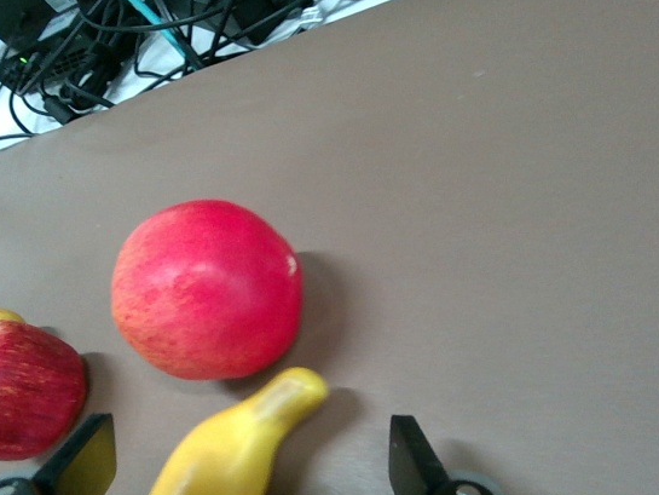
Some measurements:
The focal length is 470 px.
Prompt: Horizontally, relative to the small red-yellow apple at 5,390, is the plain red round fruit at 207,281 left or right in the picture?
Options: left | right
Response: right

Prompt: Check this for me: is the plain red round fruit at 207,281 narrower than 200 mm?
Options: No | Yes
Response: Yes

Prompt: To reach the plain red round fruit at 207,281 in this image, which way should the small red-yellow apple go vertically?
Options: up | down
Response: up

